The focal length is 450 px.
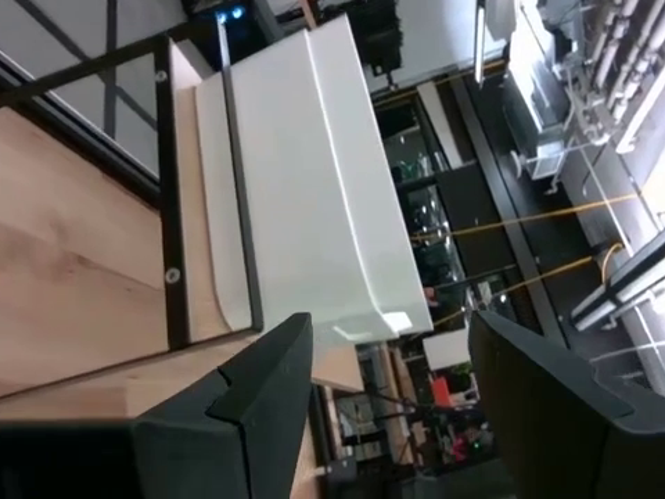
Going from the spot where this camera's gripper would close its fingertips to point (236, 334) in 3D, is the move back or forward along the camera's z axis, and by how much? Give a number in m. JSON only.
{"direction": "forward", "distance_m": 0.097}

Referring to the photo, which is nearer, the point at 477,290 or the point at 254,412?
the point at 254,412

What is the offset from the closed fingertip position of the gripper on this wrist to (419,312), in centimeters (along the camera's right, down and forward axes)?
(3.7, 1.7, 15.7)

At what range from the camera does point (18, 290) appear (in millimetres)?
302

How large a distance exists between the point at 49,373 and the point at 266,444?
30.2 cm

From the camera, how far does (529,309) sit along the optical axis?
15.556 ft

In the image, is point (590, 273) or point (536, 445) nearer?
point (536, 445)

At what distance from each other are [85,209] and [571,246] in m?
5.27

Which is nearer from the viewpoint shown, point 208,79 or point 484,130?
point 208,79

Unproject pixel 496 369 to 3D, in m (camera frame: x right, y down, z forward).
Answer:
(0.033, 0.024, 0.088)

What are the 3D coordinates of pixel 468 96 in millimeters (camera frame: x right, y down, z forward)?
(1579, -1765, 5121)

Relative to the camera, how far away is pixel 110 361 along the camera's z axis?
36.6 cm

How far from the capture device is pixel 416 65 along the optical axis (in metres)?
4.97

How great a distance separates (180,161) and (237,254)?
6.7cm

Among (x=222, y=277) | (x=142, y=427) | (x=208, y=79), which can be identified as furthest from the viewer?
(x=208, y=79)

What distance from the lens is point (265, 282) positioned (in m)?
0.22

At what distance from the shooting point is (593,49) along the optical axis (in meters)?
3.60

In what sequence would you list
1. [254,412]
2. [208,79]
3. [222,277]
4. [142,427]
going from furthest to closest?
1. [208,79]
2. [222,277]
3. [254,412]
4. [142,427]

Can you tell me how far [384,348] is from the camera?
84.46 inches

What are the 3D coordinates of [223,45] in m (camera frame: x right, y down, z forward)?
(-0.066, -0.125, 0.277)

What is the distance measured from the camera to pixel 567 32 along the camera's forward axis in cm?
387.8

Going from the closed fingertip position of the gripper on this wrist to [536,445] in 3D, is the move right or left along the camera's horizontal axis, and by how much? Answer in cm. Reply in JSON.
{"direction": "right", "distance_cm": 2.0}

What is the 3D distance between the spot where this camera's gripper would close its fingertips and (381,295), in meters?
0.12

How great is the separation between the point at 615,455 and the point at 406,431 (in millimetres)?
2134

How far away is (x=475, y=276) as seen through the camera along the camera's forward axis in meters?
4.84

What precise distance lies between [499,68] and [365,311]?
18.364 feet

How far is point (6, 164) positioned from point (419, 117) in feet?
16.85
